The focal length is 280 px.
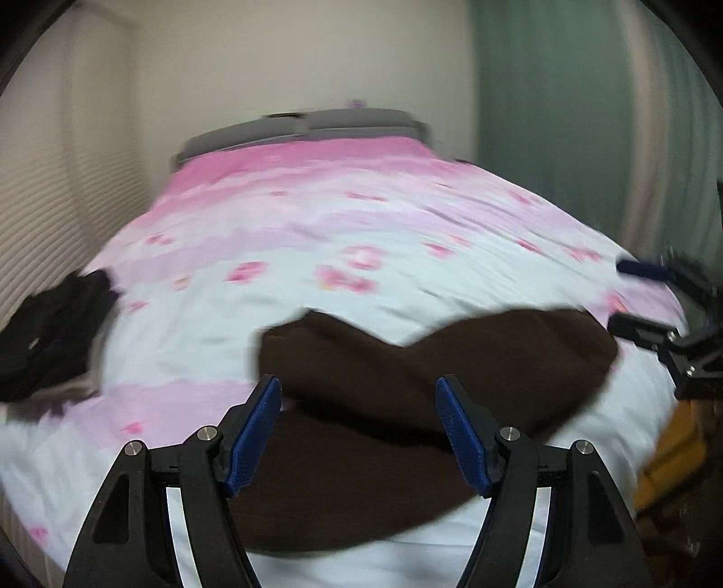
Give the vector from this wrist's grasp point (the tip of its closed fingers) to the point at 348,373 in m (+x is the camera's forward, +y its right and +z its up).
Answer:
(0.138, -0.009, -0.031)

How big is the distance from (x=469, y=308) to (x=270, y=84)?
2250mm

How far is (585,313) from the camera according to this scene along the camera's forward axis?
0.330m

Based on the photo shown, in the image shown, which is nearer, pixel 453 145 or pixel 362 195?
pixel 362 195

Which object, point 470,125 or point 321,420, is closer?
point 321,420

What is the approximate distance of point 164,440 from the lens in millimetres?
222

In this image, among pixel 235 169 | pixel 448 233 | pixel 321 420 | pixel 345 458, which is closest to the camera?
pixel 345 458

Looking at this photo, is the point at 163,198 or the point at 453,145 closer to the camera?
the point at 163,198

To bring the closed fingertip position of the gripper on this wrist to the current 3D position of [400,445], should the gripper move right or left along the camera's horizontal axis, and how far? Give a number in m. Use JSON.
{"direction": "right", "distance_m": 0.040}

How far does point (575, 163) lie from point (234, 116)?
8.041 feet

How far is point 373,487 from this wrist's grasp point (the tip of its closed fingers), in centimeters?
13.2

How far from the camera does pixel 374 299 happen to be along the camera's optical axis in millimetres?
413

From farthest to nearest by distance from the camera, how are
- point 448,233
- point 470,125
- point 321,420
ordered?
1. point 470,125
2. point 448,233
3. point 321,420

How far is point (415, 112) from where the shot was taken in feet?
6.250

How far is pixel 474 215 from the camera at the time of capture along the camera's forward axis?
0.631 metres

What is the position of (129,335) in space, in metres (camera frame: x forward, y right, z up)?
(0.354, -0.389, -0.048)

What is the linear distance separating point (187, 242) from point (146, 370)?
15.89 inches

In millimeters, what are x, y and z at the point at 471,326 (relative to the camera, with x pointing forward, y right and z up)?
(327, 144, -24)

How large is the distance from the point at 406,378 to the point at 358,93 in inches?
91.32

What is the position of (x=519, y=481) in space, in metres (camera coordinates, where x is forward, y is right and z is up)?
(0.053, 0.043, -0.046)

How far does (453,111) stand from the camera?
192.5 cm

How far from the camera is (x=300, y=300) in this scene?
410 millimetres

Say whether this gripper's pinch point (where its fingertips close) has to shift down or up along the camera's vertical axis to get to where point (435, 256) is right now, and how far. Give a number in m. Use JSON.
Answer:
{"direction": "up", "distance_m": 0.125}

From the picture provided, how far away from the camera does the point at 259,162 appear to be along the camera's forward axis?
4.121ft

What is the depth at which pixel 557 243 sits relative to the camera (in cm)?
54.7

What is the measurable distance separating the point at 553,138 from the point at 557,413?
1928mm

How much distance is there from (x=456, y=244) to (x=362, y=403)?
1.356 ft
